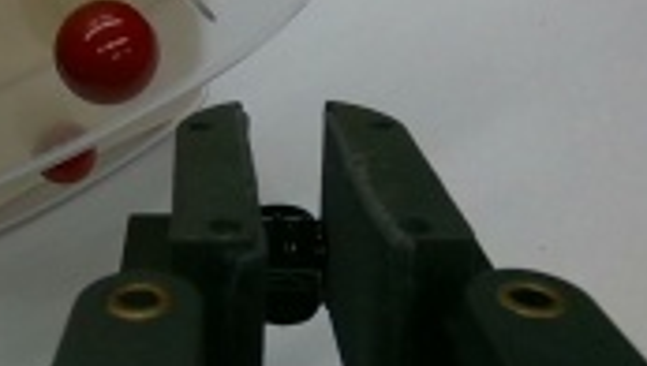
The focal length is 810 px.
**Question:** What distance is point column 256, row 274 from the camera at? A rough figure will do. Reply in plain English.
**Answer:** The depth is 8 centimeters.

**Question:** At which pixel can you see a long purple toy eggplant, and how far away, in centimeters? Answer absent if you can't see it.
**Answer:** absent

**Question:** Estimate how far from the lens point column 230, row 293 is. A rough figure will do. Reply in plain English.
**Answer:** 8 centimeters from the camera.

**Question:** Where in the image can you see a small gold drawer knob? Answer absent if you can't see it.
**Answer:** absent

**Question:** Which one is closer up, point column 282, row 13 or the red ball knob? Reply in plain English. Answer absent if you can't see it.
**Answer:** Pretty sure it's the red ball knob.

